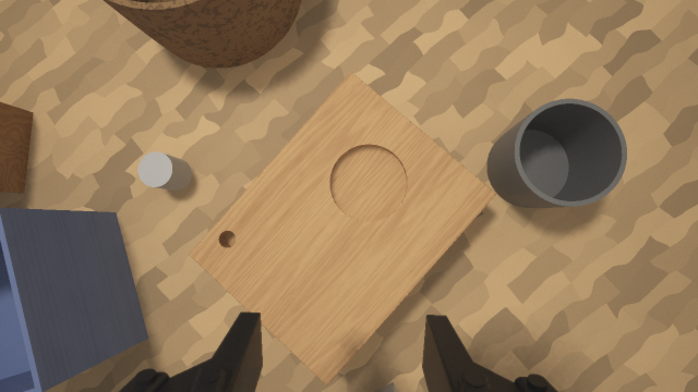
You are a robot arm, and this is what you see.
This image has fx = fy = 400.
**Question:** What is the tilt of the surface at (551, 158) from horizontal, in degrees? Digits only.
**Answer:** 0

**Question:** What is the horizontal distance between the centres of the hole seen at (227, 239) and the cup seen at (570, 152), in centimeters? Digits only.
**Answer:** 20

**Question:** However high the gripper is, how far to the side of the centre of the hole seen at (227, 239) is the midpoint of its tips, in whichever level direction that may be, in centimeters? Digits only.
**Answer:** 8

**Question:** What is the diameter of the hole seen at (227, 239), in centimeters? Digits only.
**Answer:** 1

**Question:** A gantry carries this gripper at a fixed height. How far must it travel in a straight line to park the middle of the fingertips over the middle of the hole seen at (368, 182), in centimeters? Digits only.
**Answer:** 6

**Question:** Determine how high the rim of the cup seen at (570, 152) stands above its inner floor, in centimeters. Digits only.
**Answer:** 6

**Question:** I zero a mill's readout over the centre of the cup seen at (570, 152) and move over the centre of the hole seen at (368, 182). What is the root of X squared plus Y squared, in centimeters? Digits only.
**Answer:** 11

